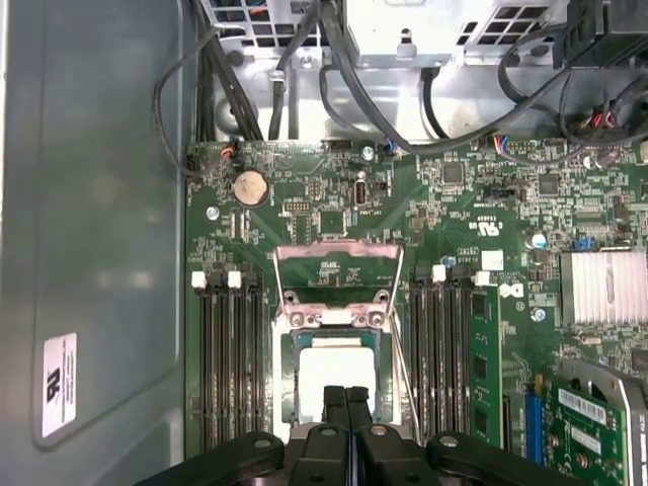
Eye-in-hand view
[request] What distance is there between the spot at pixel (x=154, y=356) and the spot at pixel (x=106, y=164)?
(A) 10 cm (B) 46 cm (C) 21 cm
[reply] A
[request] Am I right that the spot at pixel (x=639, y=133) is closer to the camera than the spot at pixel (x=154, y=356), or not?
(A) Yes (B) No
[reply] B
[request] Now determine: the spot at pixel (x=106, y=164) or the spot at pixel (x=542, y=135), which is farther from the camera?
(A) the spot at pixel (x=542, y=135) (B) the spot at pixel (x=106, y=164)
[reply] A
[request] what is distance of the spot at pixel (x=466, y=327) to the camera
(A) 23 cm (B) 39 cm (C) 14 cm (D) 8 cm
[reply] A
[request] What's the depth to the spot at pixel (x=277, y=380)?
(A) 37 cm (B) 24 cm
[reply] B
